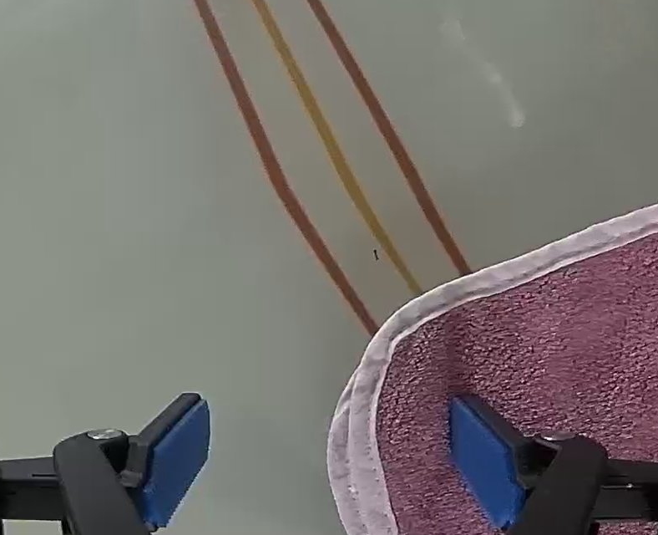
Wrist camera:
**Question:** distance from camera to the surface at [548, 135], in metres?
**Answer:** 0.153 metres

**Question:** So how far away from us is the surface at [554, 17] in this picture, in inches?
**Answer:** 6.4 inches

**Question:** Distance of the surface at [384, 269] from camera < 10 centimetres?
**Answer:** No

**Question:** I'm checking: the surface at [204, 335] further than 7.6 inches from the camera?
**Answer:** No

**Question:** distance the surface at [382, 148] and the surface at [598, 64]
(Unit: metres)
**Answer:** 0.066 metres

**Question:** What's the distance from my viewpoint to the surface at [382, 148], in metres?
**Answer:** 0.160 metres

